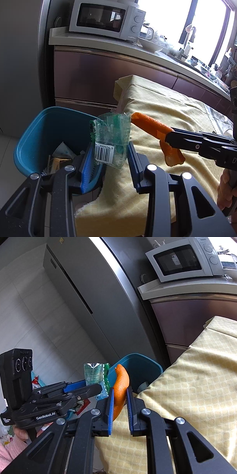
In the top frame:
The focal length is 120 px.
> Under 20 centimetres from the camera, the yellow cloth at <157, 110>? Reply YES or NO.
NO
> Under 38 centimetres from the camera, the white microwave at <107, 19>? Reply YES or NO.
NO
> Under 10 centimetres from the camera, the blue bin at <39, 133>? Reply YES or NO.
NO
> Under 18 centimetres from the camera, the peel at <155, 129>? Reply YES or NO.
YES
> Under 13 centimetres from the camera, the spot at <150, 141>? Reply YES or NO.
NO
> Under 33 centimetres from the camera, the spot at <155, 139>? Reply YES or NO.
YES
